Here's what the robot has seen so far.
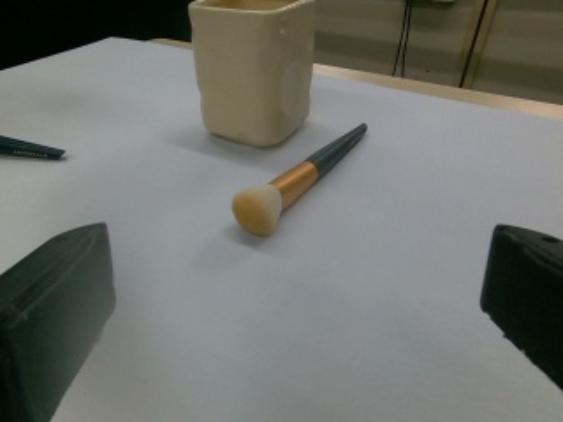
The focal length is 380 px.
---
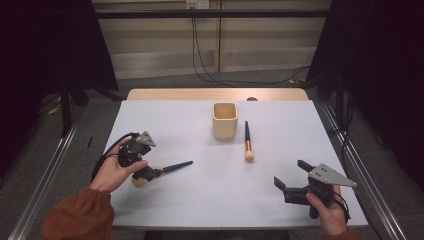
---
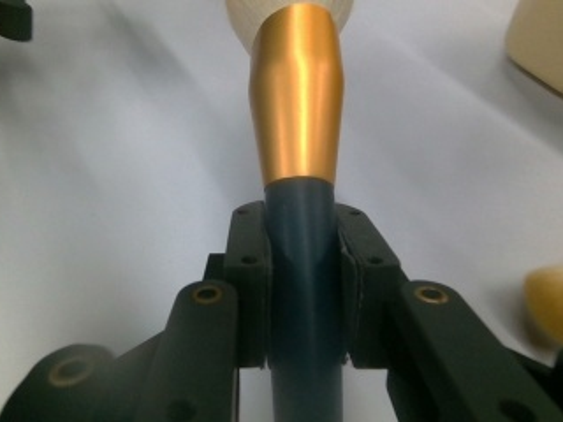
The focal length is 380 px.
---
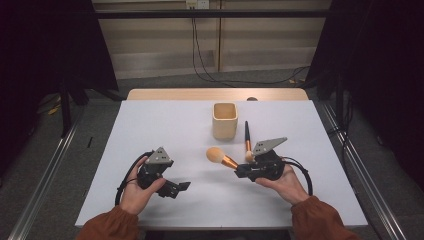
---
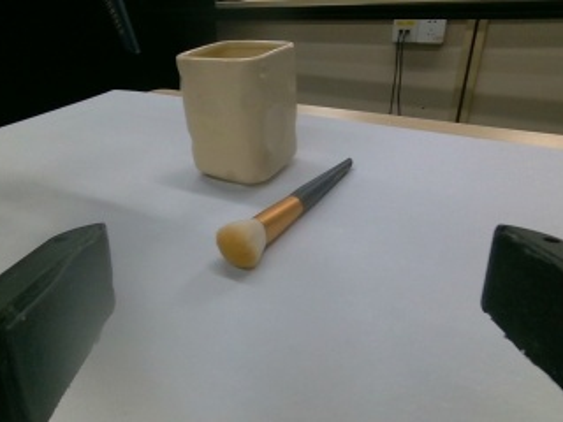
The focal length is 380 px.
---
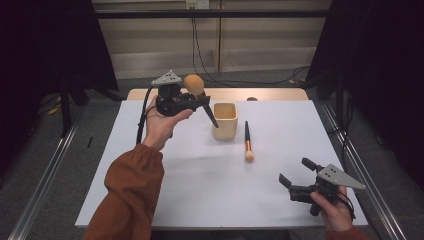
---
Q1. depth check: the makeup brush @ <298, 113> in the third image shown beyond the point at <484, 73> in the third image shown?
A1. No.

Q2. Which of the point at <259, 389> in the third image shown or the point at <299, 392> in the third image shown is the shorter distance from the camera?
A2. The point at <299, 392> in the third image shown.

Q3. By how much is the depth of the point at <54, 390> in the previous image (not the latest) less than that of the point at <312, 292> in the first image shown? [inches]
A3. 5.6 inches.

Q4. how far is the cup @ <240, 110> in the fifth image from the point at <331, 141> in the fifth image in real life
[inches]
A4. 5.9 inches.

